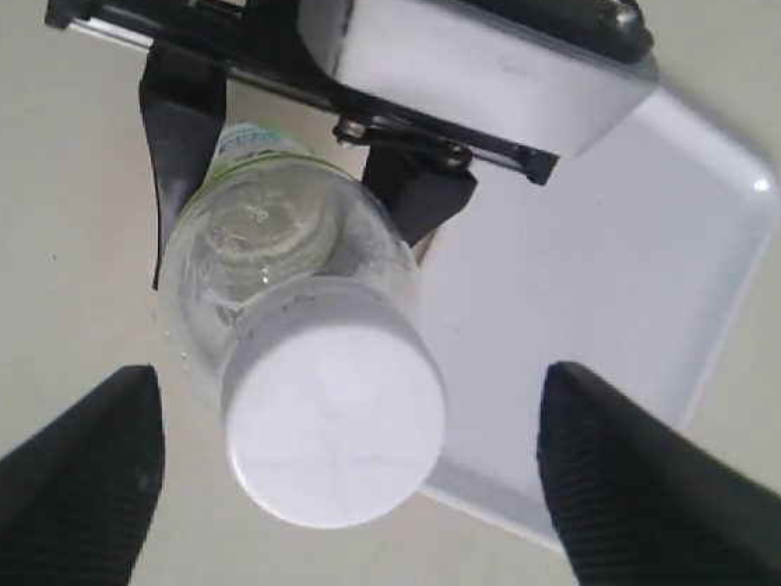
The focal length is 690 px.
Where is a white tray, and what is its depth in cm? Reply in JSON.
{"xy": [616, 267], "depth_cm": 41.0}
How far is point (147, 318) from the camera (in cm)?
32.7
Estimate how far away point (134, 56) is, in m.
0.315
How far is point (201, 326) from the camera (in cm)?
16.7
